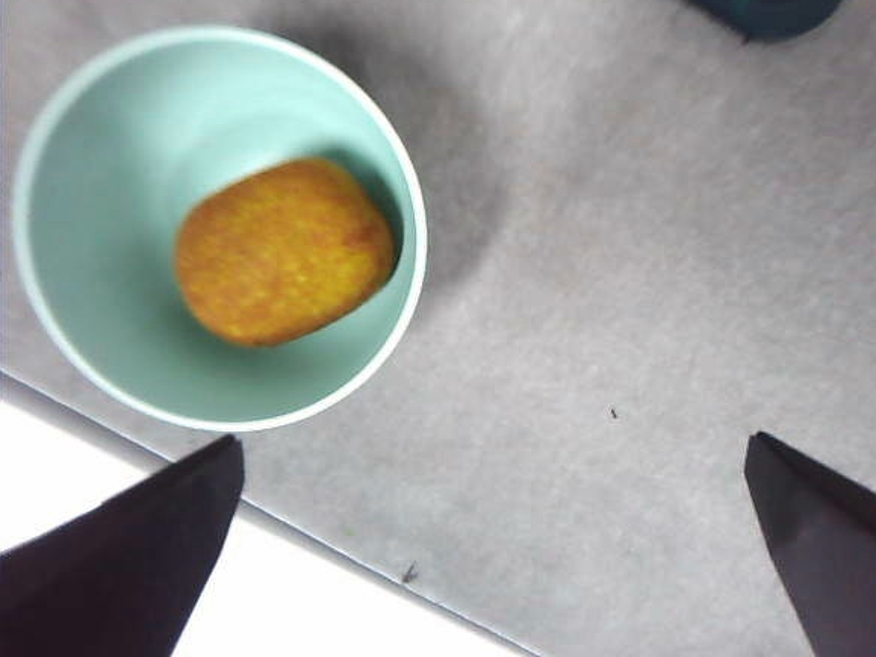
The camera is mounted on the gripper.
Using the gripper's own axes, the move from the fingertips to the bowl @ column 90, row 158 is 12.9 cm to the left, 3.3 cm up and 11.5 cm forward.
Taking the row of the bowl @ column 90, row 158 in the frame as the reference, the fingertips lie below it.
